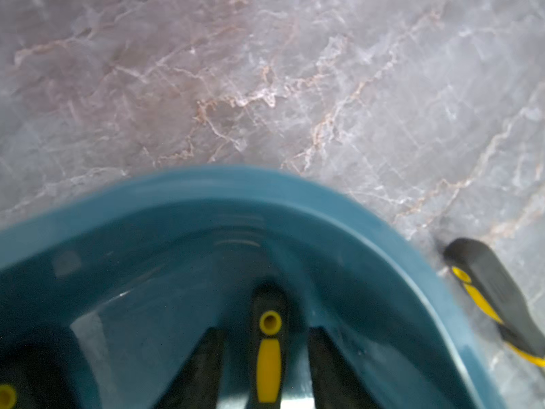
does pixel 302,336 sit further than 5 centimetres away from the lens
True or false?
true
